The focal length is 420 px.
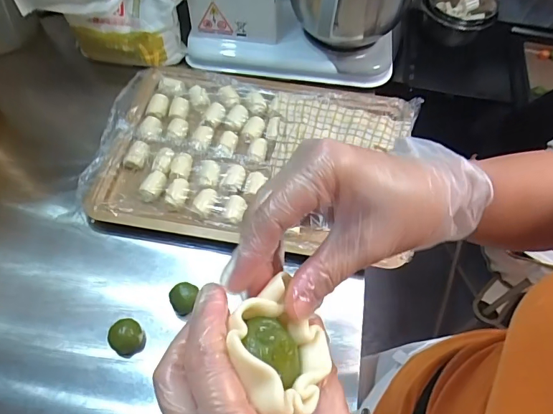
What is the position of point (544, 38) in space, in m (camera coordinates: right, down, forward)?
(1.017, -0.642, 1.621)

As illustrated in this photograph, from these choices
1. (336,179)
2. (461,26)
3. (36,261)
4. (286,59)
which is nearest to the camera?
(336,179)

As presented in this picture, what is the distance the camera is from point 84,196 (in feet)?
1.999

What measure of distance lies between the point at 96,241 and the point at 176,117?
40.4 cm

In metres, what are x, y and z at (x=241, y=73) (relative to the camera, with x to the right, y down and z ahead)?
(-0.069, -0.260, 0.815)

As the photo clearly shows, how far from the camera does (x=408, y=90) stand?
1.425m

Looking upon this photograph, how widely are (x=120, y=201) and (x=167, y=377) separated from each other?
0.499 metres

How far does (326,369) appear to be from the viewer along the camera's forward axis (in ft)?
0.604

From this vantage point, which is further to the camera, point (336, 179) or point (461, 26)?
point (461, 26)

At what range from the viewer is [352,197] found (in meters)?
0.194

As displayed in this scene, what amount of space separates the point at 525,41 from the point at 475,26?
0.709 ft

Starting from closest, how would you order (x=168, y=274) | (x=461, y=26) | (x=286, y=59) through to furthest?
(x=286, y=59) < (x=168, y=274) < (x=461, y=26)

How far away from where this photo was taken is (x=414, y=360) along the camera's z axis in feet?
1.326

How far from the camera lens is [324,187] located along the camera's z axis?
0.615 feet

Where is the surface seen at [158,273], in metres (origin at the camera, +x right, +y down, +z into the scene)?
(-0.295, 0.166, 1.034)

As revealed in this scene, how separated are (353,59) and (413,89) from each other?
720 millimetres

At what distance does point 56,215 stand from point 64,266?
150mm

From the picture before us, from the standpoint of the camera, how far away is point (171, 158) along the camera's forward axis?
66.5cm

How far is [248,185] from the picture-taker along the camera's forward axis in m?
0.641

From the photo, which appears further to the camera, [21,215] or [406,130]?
[21,215]

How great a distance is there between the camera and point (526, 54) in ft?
5.177

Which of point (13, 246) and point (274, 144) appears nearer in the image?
point (274, 144)

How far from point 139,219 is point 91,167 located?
0.437 feet
